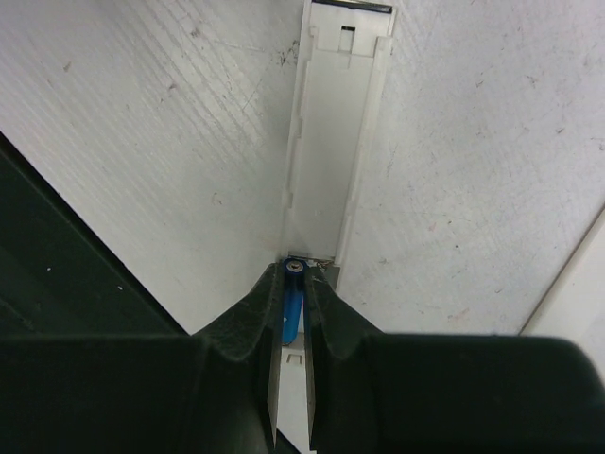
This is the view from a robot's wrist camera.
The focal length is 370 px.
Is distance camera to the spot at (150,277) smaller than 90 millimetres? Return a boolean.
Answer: False
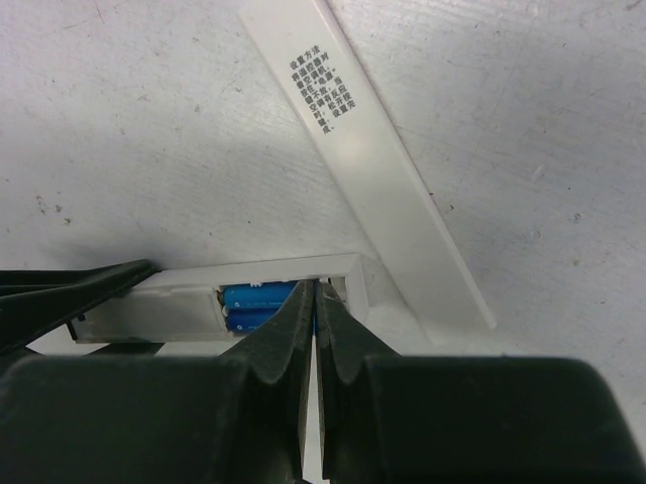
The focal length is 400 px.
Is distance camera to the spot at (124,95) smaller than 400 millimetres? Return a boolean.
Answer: True
